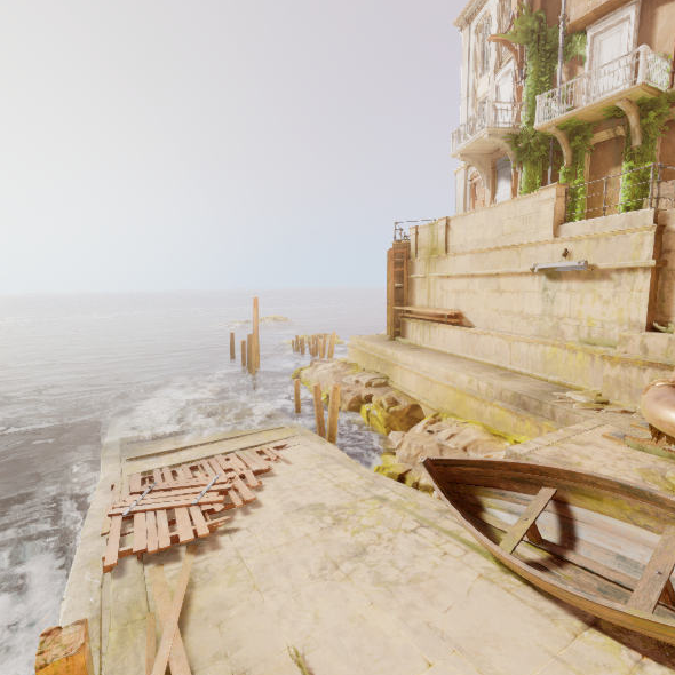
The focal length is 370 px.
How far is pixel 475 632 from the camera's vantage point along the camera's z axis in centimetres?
432

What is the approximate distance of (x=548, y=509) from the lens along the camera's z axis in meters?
5.91

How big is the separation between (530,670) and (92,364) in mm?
38196

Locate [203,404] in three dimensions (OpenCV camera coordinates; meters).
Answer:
(-7.08, 3.53, 19.06)

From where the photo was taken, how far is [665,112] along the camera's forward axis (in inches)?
500

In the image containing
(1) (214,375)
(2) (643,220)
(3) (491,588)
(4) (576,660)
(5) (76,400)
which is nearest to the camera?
(4) (576,660)

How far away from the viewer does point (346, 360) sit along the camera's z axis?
21450mm

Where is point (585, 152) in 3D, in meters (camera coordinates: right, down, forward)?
(9.92, -7.41, 14.92)

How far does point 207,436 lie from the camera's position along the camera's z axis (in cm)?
1431

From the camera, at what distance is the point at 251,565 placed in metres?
6.04

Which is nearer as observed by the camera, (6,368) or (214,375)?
(214,375)

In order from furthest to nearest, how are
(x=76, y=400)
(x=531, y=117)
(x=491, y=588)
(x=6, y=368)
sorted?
(x=6, y=368)
(x=76, y=400)
(x=531, y=117)
(x=491, y=588)

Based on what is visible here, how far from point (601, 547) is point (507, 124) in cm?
1935

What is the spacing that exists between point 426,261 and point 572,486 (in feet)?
42.0

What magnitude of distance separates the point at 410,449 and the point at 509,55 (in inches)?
770

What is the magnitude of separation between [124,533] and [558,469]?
26.6 ft

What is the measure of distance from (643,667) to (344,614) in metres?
3.12

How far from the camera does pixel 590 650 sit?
3.96 metres

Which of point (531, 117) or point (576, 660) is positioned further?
point (531, 117)

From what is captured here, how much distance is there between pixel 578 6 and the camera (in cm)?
1440

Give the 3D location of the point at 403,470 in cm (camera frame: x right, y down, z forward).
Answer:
(188, 384, 1061)

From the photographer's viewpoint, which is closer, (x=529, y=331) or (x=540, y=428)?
(x=540, y=428)

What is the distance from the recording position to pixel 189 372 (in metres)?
29.4
